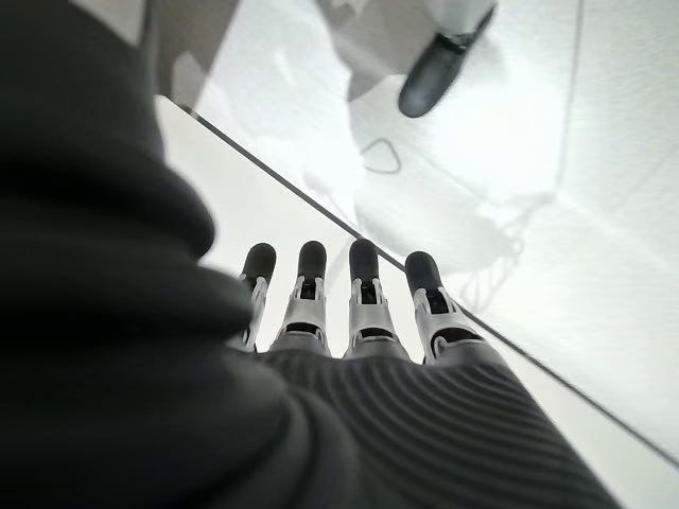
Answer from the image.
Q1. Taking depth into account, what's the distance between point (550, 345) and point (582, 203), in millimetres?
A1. About 258 mm.

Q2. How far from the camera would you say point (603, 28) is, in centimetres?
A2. About 41 cm.

